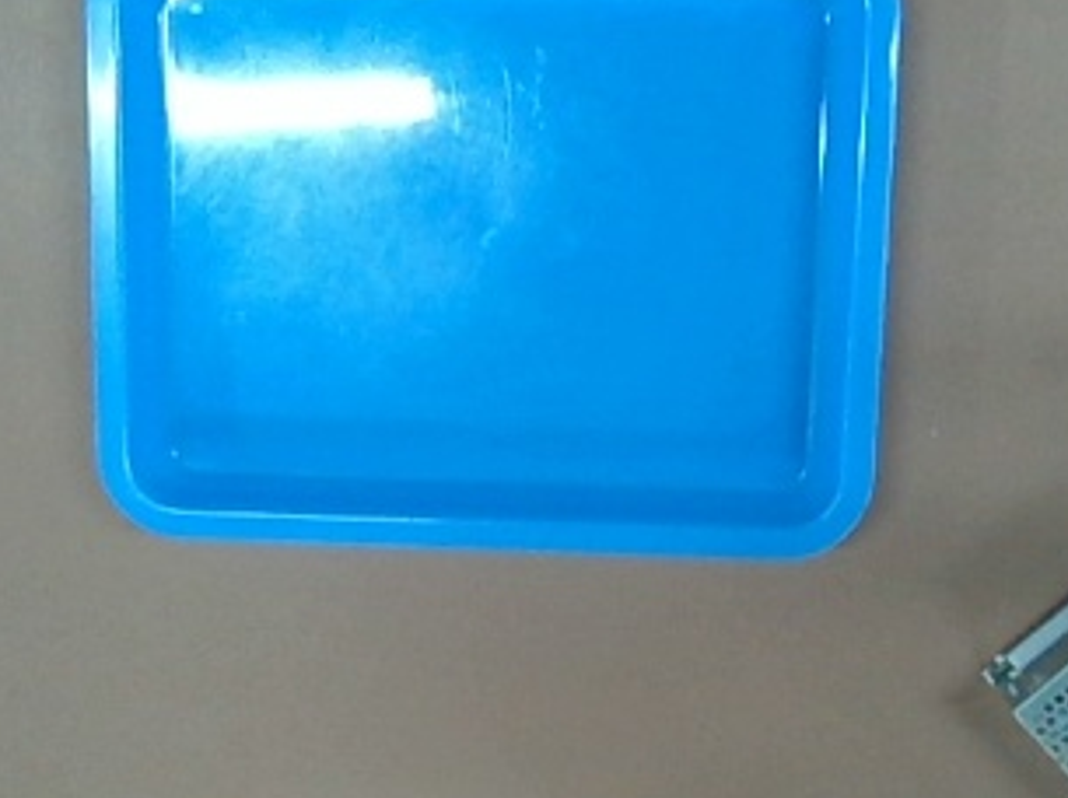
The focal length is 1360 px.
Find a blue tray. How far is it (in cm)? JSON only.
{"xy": [491, 215], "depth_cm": 59.3}
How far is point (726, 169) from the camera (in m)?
0.588
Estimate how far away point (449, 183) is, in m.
0.591
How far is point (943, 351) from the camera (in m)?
0.599
